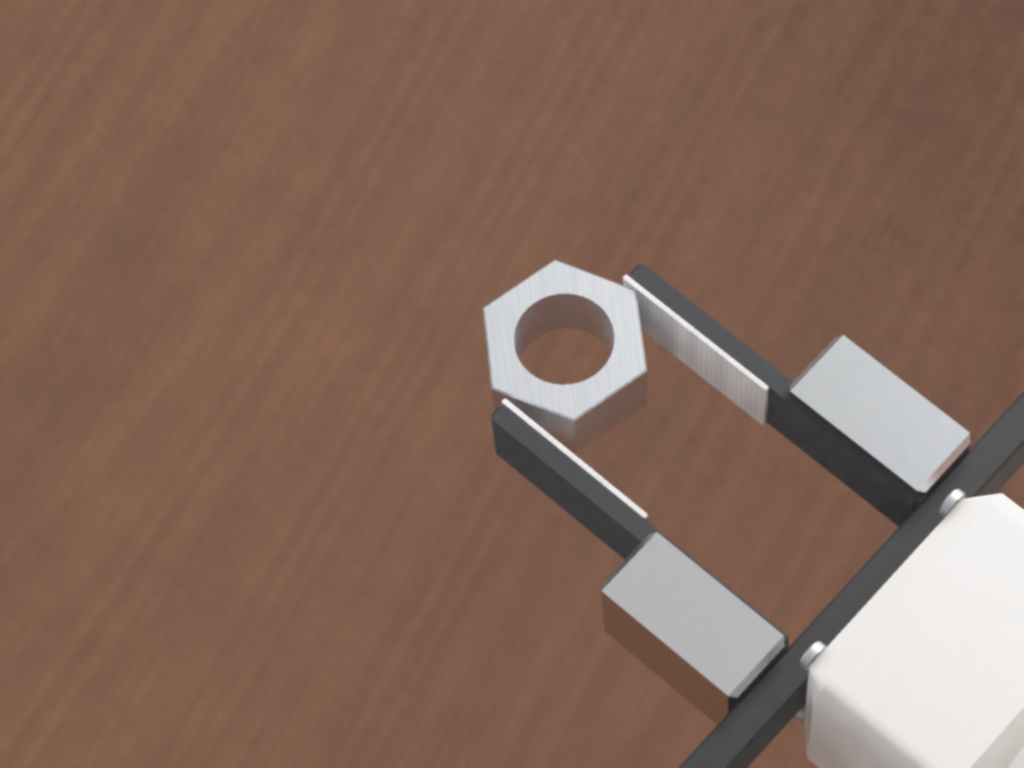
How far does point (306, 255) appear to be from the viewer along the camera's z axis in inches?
54.11

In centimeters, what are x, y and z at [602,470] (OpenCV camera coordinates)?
(3.7, 3.5, 133.7)

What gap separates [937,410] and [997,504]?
0.074ft

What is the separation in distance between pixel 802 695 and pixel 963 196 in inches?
34.57

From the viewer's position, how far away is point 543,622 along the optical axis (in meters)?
1.315

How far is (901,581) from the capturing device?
0.513m

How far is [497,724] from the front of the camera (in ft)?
4.267

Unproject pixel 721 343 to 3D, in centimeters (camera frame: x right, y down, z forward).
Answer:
(3.4, -0.7, 53.9)

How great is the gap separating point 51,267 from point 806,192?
0.318 meters

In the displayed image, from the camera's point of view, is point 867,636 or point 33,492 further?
point 33,492

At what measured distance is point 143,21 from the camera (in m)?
1.415

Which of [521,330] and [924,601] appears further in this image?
[521,330]

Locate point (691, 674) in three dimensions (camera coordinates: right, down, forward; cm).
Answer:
(2.8, 4.6, 51.8)

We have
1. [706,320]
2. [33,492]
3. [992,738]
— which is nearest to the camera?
[992,738]

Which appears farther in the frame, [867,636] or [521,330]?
[521,330]

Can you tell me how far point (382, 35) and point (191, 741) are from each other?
319mm

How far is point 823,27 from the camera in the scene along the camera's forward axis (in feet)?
4.614

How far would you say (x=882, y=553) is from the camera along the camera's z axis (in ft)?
1.719

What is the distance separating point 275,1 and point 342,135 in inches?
2.79

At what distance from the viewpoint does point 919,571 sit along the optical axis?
512 mm

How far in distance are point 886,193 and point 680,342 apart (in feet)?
2.768

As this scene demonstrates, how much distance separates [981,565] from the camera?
0.510 meters

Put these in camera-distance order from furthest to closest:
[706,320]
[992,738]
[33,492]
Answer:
[33,492], [706,320], [992,738]
